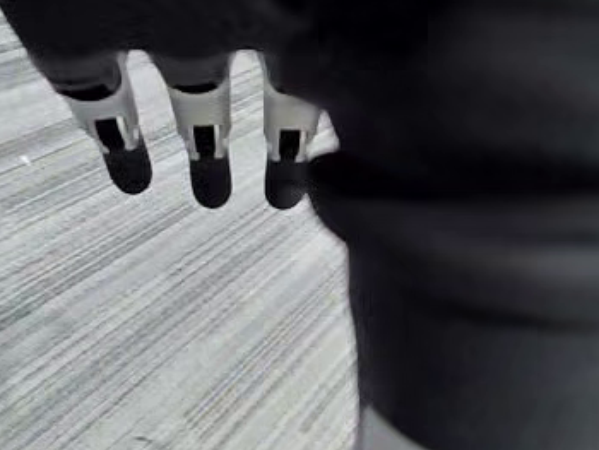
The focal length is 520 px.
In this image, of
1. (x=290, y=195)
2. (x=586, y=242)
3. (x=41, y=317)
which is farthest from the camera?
(x=41, y=317)

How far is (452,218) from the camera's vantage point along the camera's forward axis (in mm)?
63

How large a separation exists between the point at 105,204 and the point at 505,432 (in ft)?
1.981

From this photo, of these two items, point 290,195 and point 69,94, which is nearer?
point 69,94

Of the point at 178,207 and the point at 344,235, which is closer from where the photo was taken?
the point at 344,235

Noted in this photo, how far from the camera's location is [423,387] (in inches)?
2.77

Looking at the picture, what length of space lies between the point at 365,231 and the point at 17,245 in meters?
0.546

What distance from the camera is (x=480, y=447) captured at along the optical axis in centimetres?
6.9

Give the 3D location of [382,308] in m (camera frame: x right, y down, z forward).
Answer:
(0.011, 0.011, 0.071)

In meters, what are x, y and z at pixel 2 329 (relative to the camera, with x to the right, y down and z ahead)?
(-0.290, 0.101, 0.465)

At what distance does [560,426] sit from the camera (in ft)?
0.221

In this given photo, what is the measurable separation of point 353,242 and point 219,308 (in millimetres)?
558

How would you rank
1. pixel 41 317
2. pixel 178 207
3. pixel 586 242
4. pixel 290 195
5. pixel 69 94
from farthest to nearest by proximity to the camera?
pixel 178 207 > pixel 41 317 > pixel 290 195 > pixel 69 94 > pixel 586 242

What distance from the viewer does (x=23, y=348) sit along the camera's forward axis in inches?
18.34

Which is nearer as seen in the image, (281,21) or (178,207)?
(281,21)

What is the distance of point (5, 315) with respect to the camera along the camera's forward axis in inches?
18.65

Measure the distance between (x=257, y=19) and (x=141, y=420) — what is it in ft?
1.624

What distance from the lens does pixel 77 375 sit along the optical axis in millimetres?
478

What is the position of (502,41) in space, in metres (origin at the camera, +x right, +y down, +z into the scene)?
(0.019, -0.017, 0.056)

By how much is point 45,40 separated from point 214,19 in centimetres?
3.0

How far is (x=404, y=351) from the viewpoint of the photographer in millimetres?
70

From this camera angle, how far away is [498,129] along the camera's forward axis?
5.8 centimetres
